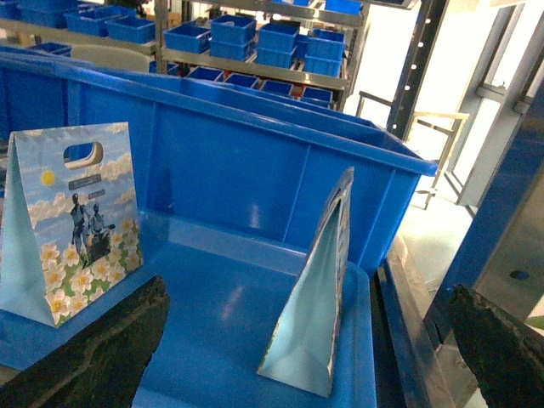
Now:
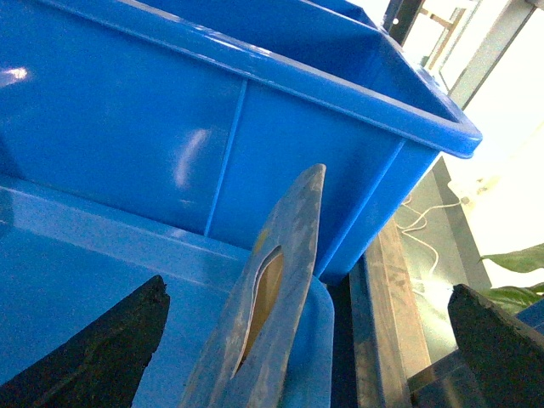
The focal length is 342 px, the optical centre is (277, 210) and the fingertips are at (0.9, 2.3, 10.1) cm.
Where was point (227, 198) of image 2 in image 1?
[296, 219]
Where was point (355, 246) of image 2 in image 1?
[378, 245]
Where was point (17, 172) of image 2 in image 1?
[173, 209]
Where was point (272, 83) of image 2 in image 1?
[323, 144]
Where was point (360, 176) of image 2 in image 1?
[375, 196]
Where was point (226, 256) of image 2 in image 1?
[297, 252]
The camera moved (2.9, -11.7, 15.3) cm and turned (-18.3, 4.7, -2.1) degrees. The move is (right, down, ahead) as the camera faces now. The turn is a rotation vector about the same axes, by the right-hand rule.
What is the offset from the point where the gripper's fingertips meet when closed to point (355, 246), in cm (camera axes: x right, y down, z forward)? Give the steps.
Match in image 1: (378, 245)
Lens distortion: small
Without the rotation = (378, 245) rotated by (18.3, -4.7, 2.1) degrees = (350, 138)
Disparity in y = 138 - 246 = -108 px
Pixels from centre = 138 - 210 = -72 px
Depth = (focal length × move down - pixels from centre × move ahead) / disparity = (342 × (-11.7) - (-72) × 15.3) / (-108) = (-4001.4 - (-1101.6)) / (-108) = -2899.8 / (-108) = 26.9 cm
Right of the camera = (x - centre x) × depth / focal length = (355 - 277) × 26.9 / 342 = 6.1 cm
Down from the camera = (y - centre y) × depth / focal length = (246 - 210) × 26.9 / 342 = 2.8 cm
From the fingertips = (right, down, depth) - fingertips = (6.1, 2.8, 26.9) - (0.9, 2.3, 10.1) = (5.2, 0.5, 16.8) cm
Between the fingers? no
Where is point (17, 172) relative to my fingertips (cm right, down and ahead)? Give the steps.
Match in image 1: (173, 209)
Lens distortion: small
Without the rotation = (173, 209) rotated by (18.3, -4.7, 2.1) degrees = (137, 89)
Disparity in x = 137 - 17 = 120 px
Pixels from centre = 137 - 277 = -140 px
Depth = (focal length × move right - pixels from centre × move ahead) / disparity = (342 × 2.9 - (-140) × 15.3) / 120 = (991.8 - (-2142)) / 120 = 3133.8 / 120 = 26.1 cm
Right of the camera ≈ -20.0 cm
Down from the camera ≈ -2.9 cm
From the fingertips = (right, down, depth) - fingertips = (-20.0, -2.9, 26.1) - (0.9, 2.3, 10.1) = (-20.9, -5.2, 16.0) cm
Between the fingers? no
